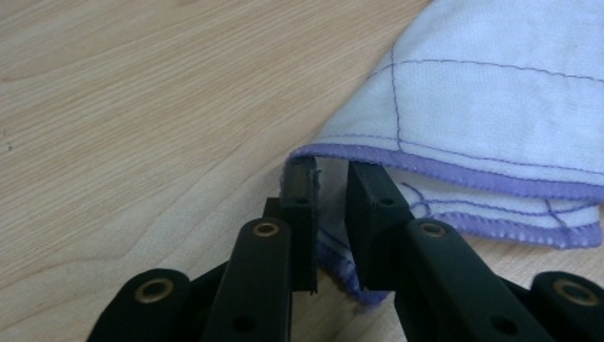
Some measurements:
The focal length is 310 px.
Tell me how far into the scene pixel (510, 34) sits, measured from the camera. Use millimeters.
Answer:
about 129mm
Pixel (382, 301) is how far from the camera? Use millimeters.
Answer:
about 102mm
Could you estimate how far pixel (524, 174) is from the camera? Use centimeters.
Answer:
about 8.8cm
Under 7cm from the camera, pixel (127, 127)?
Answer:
no
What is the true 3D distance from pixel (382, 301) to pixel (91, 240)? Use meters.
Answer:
about 0.108m
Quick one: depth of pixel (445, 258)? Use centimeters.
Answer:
about 6.0cm
